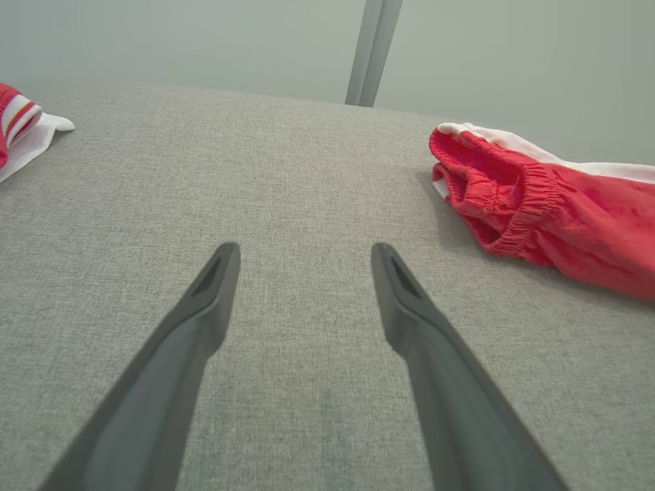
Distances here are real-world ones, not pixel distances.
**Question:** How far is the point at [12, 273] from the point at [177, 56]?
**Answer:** 612 millimetres

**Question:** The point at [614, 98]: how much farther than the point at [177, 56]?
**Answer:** 192 millimetres

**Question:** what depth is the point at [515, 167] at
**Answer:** 214 millimetres

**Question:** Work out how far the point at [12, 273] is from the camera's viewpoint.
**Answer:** 157 millimetres

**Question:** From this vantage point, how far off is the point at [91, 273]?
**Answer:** 166 millimetres

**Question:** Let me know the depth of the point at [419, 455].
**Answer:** 147 millimetres

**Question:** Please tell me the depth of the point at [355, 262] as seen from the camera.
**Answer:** 206 millimetres

